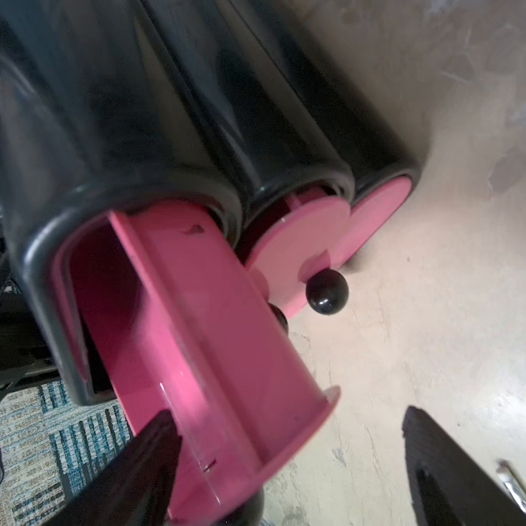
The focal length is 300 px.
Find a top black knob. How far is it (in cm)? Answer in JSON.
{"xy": [325, 286], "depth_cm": 20.0}
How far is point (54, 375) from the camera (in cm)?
22.7
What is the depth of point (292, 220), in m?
0.112
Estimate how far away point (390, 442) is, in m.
0.241
